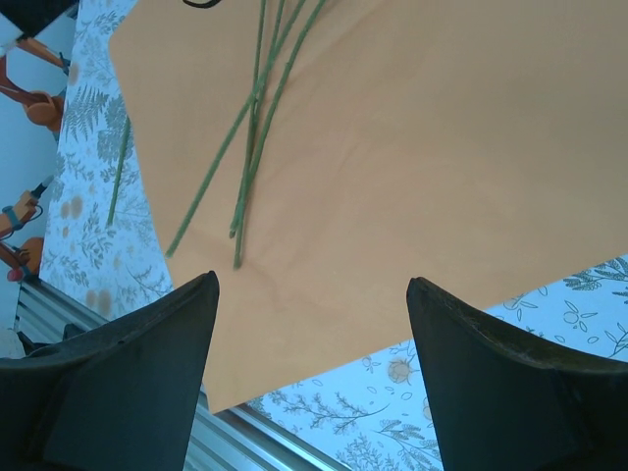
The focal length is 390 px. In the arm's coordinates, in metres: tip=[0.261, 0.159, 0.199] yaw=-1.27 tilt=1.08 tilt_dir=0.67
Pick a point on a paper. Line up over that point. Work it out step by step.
Paper: pixel (447, 139)
Where the gripper would land: (446, 279)
Gap right in the picture ≈ 0.005 m
Gap up in the picture ≈ 0.110 m
Picture right, in the arm's axes = (cos(yaw), sin(yaw)) = (cos(-1.27), sin(-1.27)) = (0.296, -0.955)
Picture up, in the arm's axes = (-sin(yaw), cos(yaw)) = (0.955, 0.296)
Move = gap right · picture right + gap up · picture up = 0.005 · (0.296, -0.955) + 0.110 · (0.955, 0.296) = (0.107, 0.028) m
Goal = tip + move = (0.261, 0.159) + (0.107, 0.028) = (0.368, 0.187) m
Length of the move = √(0.107² + 0.028²) = 0.111 m
Lined up before moving (within 0.02 m)? 0.111 ≥ 0.02, so no
